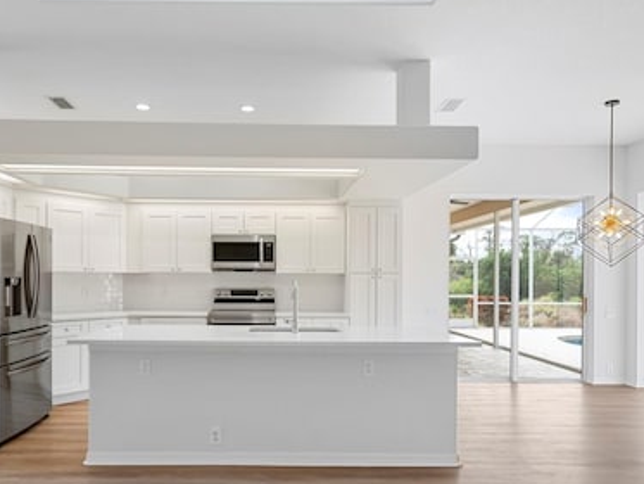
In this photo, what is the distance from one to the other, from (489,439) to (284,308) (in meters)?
3.39

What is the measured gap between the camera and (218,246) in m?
7.40

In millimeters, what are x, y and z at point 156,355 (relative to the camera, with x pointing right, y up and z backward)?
(-1181, -805, -4243)

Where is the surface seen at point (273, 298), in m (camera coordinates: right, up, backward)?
(-0.62, -0.72, -7.73)

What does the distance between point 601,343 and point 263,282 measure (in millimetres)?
4286

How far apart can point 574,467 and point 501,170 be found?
4431mm

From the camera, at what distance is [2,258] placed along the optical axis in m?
4.47

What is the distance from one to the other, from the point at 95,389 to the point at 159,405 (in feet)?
1.55

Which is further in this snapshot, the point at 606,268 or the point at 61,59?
the point at 606,268

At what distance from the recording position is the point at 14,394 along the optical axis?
181 inches

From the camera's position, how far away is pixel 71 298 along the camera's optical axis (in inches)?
274

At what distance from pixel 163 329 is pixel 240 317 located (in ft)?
8.94

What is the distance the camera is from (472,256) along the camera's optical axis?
8.46 meters

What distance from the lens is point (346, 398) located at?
4.38 meters

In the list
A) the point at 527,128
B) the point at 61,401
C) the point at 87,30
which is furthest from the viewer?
the point at 527,128

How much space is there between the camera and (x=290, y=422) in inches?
170

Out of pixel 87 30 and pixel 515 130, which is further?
pixel 515 130

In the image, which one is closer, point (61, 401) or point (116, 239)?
point (61, 401)

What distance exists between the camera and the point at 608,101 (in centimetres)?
608

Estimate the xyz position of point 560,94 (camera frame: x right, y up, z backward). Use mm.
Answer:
(2098, 1299, -5838)

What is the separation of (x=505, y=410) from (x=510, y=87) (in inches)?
122

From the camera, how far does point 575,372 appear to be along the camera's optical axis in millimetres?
8427

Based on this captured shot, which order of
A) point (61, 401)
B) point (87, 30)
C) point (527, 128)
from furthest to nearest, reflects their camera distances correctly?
point (527, 128), point (61, 401), point (87, 30)
